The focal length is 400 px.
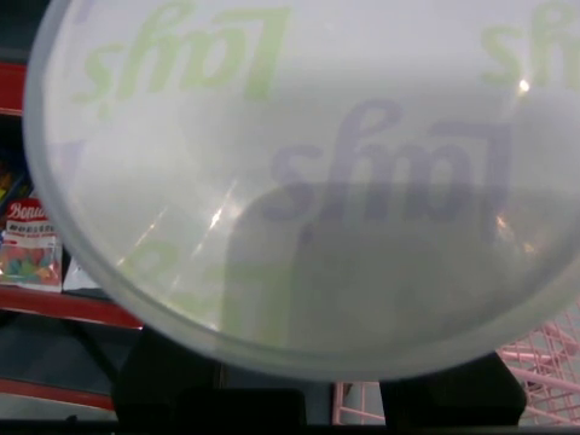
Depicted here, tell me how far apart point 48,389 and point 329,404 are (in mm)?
667

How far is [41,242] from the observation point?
63.5 centimetres

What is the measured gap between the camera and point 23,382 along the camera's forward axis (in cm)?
89.5

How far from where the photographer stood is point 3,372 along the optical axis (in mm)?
898

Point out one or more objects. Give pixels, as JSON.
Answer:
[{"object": "clear-lidded can", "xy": [336, 181]}]

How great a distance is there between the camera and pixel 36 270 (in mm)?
622

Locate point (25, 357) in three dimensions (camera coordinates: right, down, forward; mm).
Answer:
(-646, 342, 920)

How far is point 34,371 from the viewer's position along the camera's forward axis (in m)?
0.906

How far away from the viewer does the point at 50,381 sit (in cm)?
90.0

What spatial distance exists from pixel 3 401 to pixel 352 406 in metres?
0.846

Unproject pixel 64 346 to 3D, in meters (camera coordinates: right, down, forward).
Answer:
(-0.561, 0.321, 0.943)

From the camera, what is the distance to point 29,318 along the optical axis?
3.192 ft

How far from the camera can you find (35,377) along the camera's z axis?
901mm
